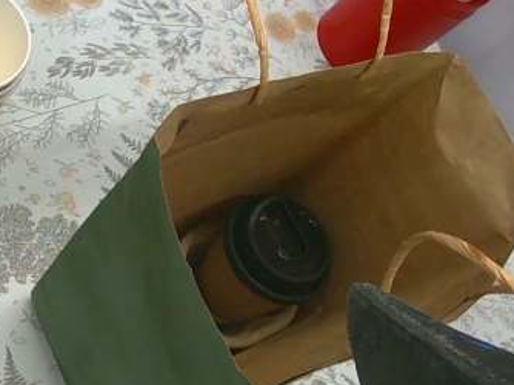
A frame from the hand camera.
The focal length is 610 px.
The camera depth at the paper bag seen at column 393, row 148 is 39.2 cm.
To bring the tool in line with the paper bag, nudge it right.
